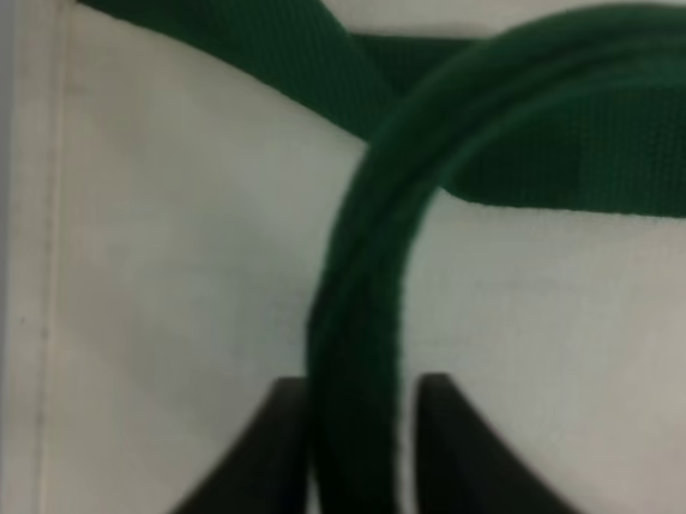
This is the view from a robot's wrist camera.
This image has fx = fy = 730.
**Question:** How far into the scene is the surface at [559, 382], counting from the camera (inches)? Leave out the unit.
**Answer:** 10.9

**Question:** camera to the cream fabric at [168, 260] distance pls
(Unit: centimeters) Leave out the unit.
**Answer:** 25.8

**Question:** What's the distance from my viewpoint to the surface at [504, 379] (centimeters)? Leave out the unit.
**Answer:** 27.5

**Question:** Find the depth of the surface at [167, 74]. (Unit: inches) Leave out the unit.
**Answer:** 9.6

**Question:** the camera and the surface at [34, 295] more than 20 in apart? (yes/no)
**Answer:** No.

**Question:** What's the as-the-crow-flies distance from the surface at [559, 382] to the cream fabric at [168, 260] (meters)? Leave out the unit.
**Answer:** 0.152

